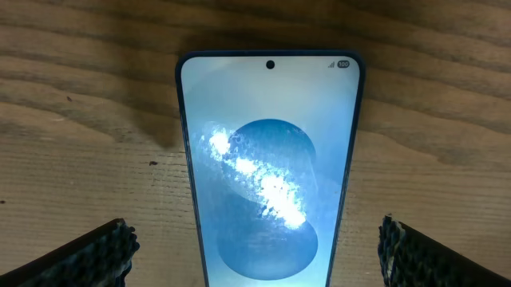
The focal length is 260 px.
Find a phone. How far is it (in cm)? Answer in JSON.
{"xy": [270, 100], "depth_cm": 10.7}
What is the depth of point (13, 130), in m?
0.119
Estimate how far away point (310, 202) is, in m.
0.129
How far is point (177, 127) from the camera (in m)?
0.120
